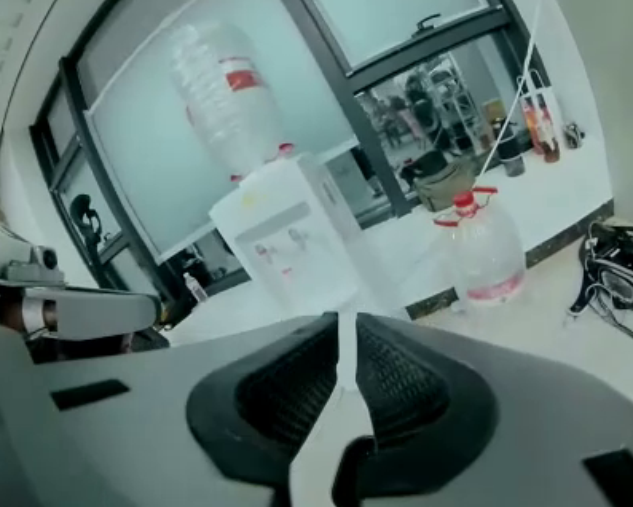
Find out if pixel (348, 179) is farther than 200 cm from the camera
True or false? false
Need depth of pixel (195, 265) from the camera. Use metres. 1.698 m
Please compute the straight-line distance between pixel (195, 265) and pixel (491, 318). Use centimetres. 176.4 cm
